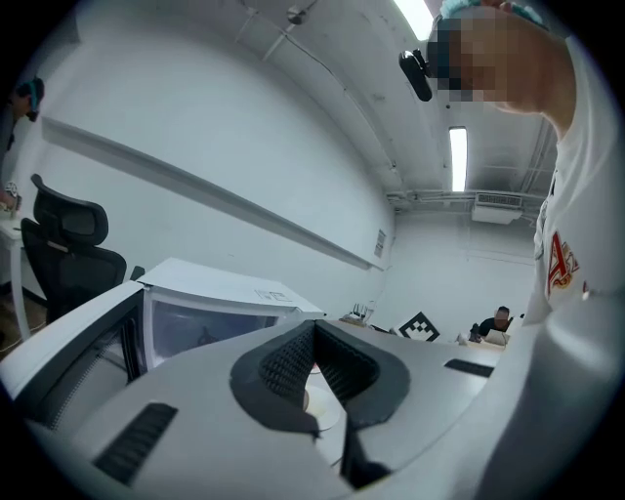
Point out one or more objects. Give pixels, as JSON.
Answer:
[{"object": "plate", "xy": [317, 400]}]

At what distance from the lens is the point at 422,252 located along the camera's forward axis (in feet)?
9.322

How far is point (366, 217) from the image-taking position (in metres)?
2.438

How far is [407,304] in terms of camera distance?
9.127ft

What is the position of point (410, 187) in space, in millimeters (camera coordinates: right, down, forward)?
(2101, -1298, 2683)

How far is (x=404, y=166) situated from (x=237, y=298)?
3.117 meters

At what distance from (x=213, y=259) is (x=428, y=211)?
4107 millimetres

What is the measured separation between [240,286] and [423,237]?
3.715 meters

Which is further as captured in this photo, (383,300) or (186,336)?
(383,300)

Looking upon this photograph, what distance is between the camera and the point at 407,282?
2.912 metres

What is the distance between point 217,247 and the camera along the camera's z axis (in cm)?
115.4

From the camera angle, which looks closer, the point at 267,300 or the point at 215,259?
the point at 267,300

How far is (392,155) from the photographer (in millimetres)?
2026

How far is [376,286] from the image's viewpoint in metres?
3.378

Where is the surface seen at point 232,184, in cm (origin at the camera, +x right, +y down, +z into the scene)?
(-63.9, -51.9, 104.7)

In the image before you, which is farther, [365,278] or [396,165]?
[365,278]

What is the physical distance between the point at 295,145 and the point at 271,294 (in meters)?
1.553

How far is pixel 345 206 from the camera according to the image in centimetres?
201.5
